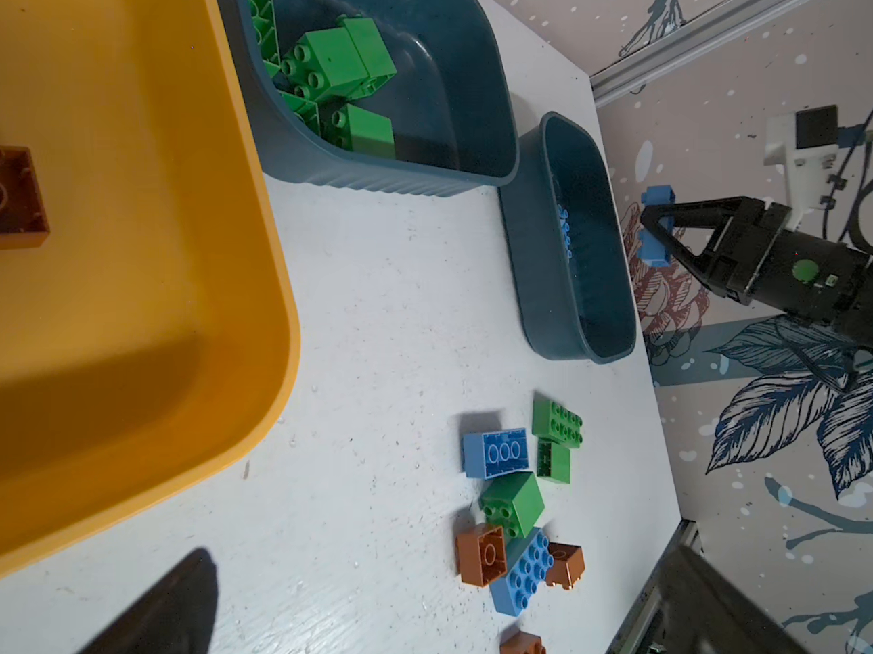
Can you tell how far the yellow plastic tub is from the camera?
roughly 6.8 in

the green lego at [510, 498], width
roughly 2.0 in

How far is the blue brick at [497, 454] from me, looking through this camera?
roughly 14.5 in

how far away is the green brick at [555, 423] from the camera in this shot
roughly 17.5 in

